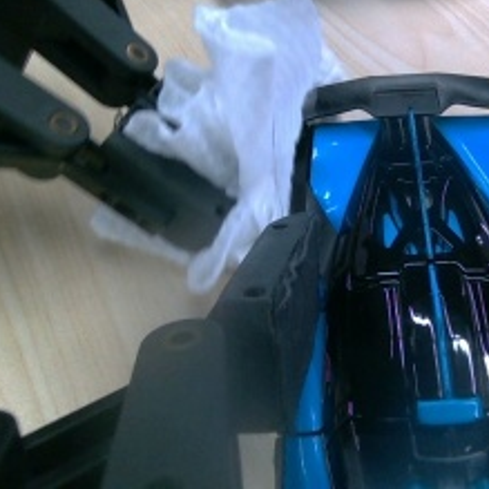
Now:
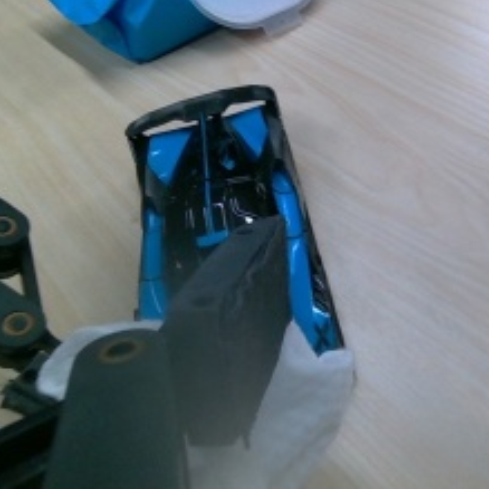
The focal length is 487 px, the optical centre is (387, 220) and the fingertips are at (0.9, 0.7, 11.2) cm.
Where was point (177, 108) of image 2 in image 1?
[362, 89]
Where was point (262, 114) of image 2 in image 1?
out of view
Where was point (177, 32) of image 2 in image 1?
out of view
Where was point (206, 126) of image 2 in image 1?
[415, 134]
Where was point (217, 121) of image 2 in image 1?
[422, 124]
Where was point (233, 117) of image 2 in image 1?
[444, 121]
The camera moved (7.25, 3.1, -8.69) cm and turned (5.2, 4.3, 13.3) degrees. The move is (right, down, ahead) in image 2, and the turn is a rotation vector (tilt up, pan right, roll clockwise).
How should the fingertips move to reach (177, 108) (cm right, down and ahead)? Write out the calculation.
In image 1: (362, 89)
Lens distortion: small
Corrected for the turn = (362, 89) rotated by (-5.2, -4.3, -13.3) degrees = (302, 147)
Parallax in x = 302 - 177 = 125 px
Pixels from centre = 302 - 387 = -85 px
Depth = (focal length × move right - pixels from centre × move ahead) / parallax = (487 × 7.25 - (-85) × (-8.69)) / 125 = (3530.75 - 738.65) / 125 = 2792.1 / 125 = 22.3 cm
Right of the camera = (x - centre x) × depth / focal length = (177 - 387) × 22.3 / 487 = -9.6 cm
Down from the camera = (y - centre y) × depth / focal length = (108 - 220) × 22.3 / 487 = -5.1 cm
Offset = (right, down, depth) - fingertips = (-9.6, -5.1, 22.3) - (0.9, 0.7, 11.2) = (-10.5, -5.8, 11.1) cm
Between the fingers? no
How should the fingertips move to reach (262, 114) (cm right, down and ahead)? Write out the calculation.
In image 1: out of view, so can't triangulate
Depth by eye ≈ 21.6 cm
Right of the camera = (x - centre x) × depth / focal length = (262 - 387) × 21.6 / 487 = -5.5 cm
Down from the camera = (y - centre y) × depth / focal length = (114 - 220) × 21.6 / 487 = -4.7 cm
Offset = (right, down, depth) - fingertips = (-5.5, -4.7, 21.6) - (0.9, 0.7, 11.2) = (-6.4, -5.4, 10.4) cm
Between the fingers? no
